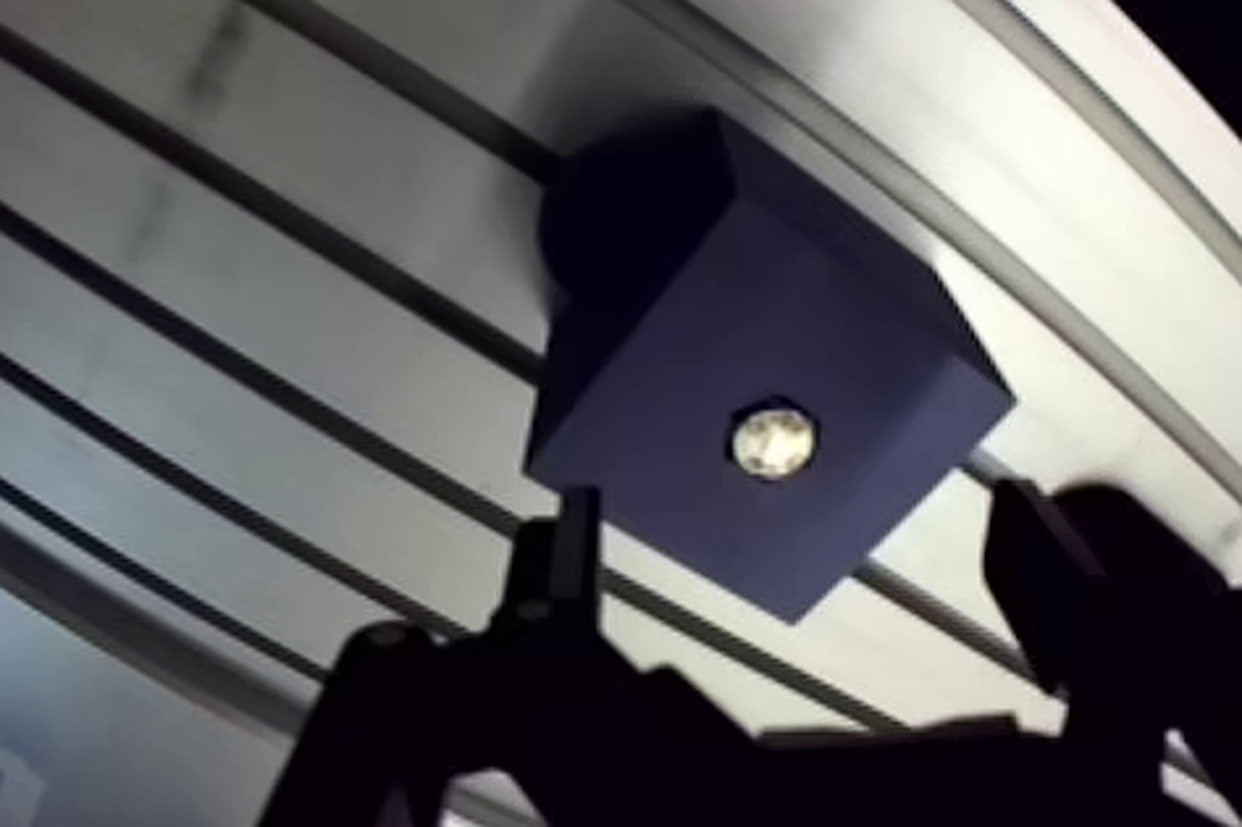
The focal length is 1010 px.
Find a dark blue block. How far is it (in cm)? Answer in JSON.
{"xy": [754, 303], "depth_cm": 18.9}
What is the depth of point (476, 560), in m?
0.313
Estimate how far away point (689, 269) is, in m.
0.187
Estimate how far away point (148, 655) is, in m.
0.331
